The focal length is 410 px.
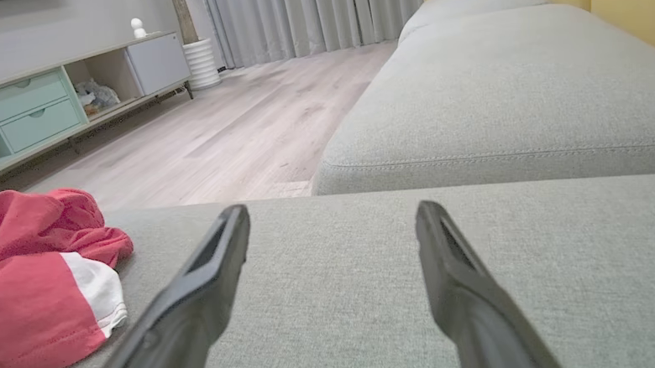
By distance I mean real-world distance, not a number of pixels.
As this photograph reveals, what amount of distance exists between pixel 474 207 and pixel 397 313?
133mm

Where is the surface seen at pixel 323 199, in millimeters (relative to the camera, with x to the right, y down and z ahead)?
(-4, 15, 397)

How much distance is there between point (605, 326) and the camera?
198 millimetres

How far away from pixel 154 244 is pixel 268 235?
11.4 cm

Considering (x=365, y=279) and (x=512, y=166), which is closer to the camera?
(x=365, y=279)

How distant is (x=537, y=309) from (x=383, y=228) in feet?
0.43

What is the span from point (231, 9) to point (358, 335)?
3.94 meters

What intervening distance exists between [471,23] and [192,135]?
148.5 centimetres

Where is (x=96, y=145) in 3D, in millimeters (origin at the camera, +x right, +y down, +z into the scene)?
(-1359, -228, 2429)

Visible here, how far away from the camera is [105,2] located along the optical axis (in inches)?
108.54

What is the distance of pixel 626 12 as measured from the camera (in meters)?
0.95

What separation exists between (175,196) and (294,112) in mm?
835

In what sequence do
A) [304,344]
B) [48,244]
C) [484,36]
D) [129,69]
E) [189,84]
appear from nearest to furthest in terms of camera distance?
[304,344]
[48,244]
[484,36]
[129,69]
[189,84]

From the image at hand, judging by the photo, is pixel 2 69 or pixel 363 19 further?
pixel 363 19

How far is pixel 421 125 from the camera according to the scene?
57.4 cm

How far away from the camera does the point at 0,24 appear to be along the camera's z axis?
2137 millimetres

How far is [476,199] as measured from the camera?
13.34 inches

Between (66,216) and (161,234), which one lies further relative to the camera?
(161,234)

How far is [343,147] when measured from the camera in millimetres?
603

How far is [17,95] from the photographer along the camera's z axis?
1881 mm

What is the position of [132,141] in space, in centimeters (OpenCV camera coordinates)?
(-109.6, -24.0, 231.9)

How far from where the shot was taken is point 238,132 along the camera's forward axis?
6.593 ft

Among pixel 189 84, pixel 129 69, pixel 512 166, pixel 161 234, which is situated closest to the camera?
pixel 161 234
